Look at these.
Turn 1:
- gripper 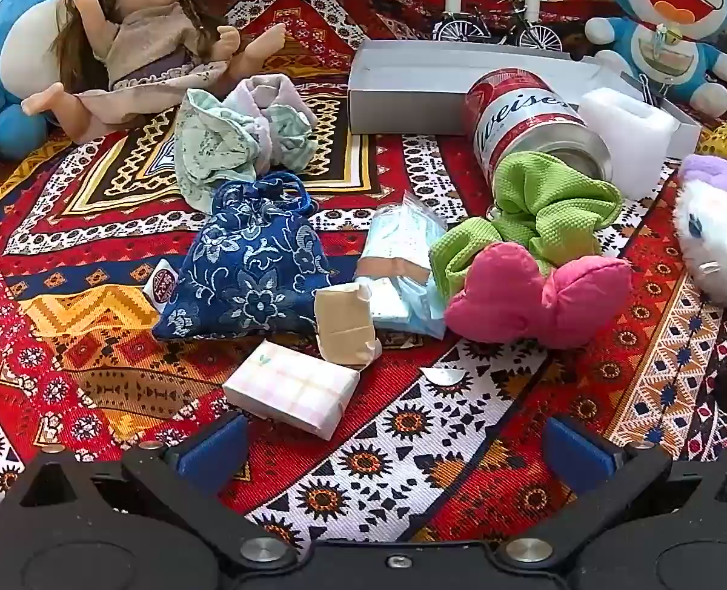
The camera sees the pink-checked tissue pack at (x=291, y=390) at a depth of 154 mm.
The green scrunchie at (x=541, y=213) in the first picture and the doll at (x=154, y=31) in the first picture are 399 mm apart.
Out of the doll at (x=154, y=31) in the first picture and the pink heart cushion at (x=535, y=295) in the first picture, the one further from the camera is the doll.
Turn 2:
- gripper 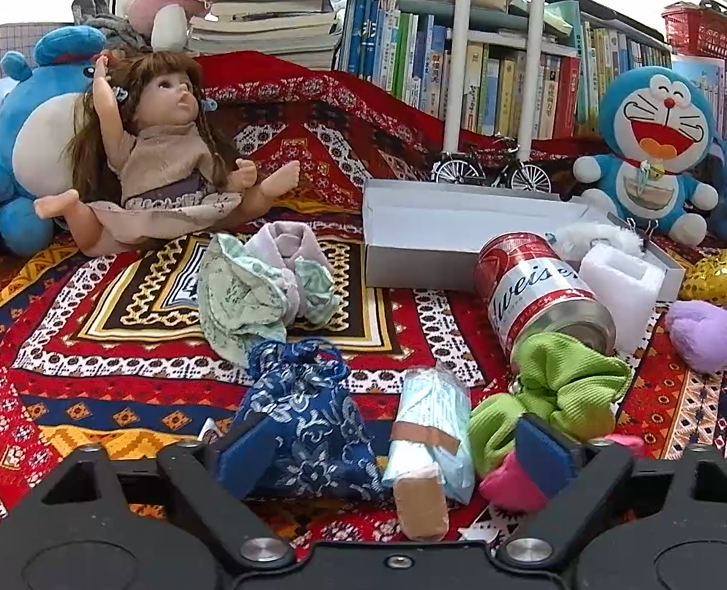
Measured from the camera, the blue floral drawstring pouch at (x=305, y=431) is 184 mm away.
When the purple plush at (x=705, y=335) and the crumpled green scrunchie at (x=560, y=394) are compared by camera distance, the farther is the purple plush.
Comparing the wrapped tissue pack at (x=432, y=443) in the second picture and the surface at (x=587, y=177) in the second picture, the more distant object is the surface at (x=587, y=177) in the second picture.
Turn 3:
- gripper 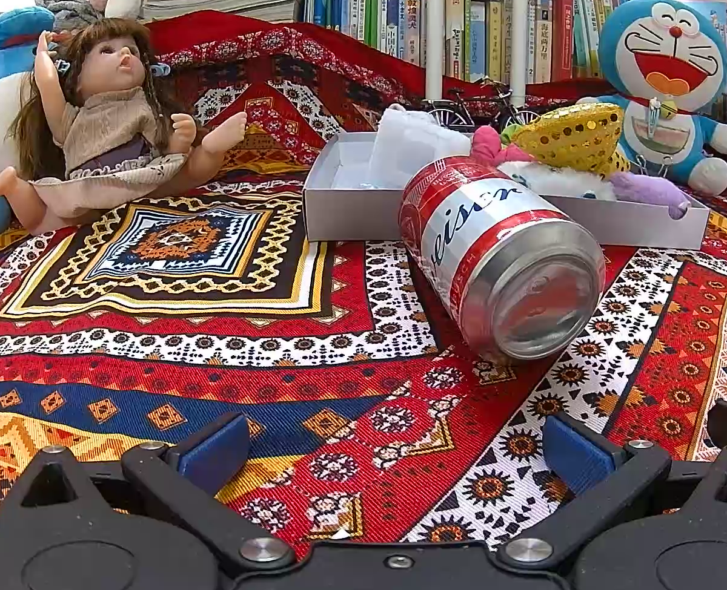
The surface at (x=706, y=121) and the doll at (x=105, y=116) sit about 670 mm from each other.
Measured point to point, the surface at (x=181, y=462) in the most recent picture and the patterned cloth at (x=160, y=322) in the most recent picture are 139 mm apart.
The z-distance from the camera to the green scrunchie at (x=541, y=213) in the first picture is 174 mm.
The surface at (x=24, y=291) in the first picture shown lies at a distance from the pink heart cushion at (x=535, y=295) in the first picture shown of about 274 mm.
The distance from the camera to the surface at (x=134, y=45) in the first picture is 347 mm.
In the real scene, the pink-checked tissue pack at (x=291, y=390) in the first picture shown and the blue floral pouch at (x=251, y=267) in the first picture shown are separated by 52 mm, point to point.
